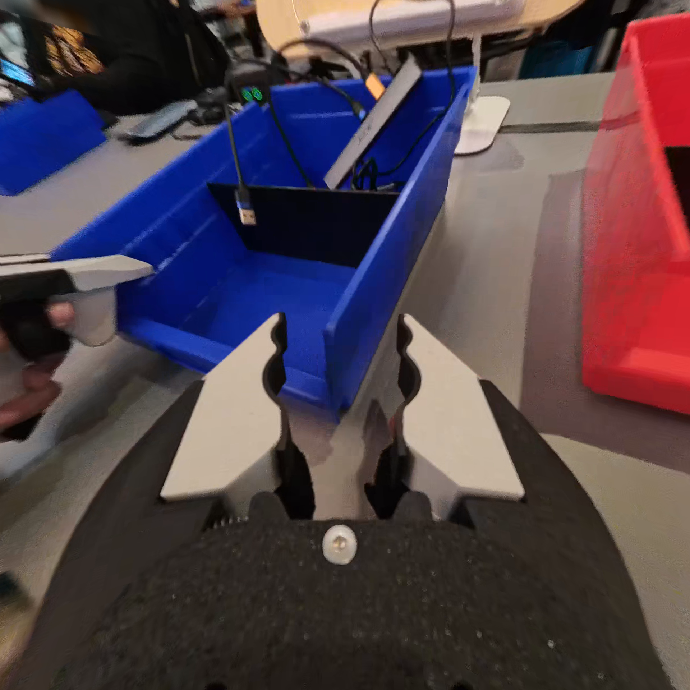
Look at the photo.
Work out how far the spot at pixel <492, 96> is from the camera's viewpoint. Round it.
0.43 m.
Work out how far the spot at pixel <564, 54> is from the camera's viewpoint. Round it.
1.49 m.
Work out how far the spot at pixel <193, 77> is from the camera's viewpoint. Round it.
1.05 m.
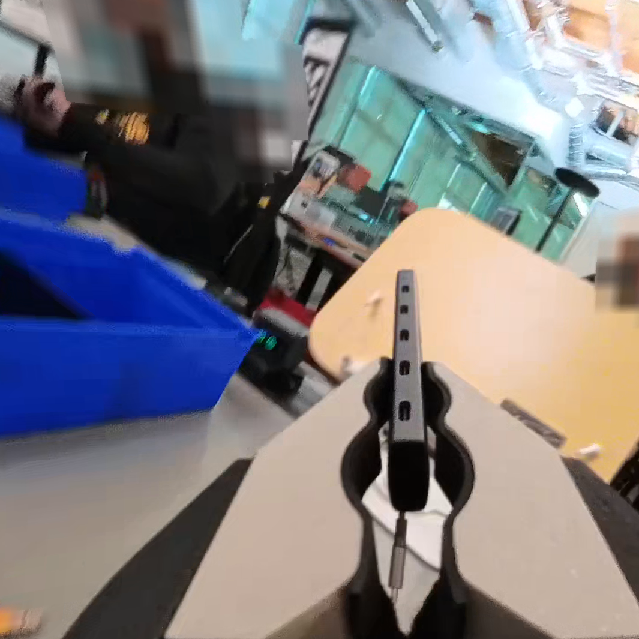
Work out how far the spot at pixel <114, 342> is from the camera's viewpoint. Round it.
0.42 m.
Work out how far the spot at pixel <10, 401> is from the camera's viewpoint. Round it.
0.39 m.
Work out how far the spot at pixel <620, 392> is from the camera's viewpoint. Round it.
0.41 m.
